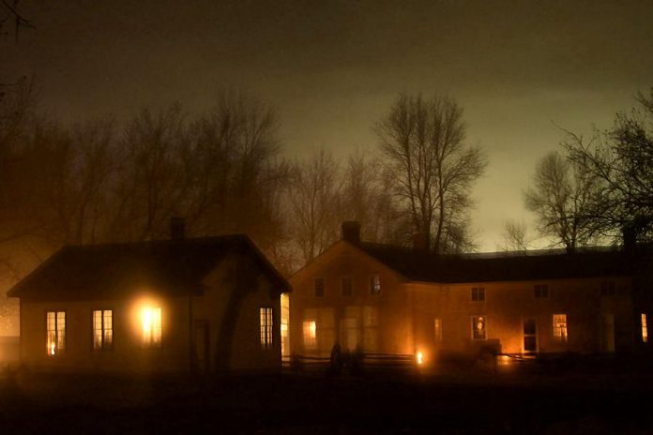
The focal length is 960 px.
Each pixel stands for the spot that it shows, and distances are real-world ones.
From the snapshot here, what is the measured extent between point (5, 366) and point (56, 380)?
22.3 feet

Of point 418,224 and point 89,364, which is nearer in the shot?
point 89,364

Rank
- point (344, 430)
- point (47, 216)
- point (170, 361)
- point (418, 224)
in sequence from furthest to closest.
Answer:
point (418, 224) → point (47, 216) → point (170, 361) → point (344, 430)

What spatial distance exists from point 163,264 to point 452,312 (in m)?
24.4

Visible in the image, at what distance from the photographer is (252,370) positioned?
42.2m

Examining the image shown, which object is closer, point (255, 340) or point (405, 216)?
point (255, 340)

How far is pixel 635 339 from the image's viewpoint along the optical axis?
5362 cm

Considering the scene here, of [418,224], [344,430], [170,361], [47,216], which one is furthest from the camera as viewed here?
[418,224]

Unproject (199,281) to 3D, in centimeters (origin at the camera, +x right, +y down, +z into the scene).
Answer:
(-524, 265, 3972)

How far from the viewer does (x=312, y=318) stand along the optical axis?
197 feet

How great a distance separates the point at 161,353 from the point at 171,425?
44.5 feet

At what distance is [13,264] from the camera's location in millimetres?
51031

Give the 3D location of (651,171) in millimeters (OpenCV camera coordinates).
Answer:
(9170, -1310, 27188)

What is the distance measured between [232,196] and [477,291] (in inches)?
642

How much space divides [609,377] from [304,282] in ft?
74.8

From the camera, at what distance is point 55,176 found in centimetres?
5375

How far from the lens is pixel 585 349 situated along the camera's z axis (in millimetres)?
55438

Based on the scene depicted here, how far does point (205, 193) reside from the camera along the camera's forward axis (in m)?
58.2

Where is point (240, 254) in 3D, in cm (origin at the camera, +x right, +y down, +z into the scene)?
(-382, 165, 4294)

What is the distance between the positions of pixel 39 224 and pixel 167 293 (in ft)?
43.6

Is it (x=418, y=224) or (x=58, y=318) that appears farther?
(x=418, y=224)

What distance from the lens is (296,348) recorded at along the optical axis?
197 ft

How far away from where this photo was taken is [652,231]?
2739cm
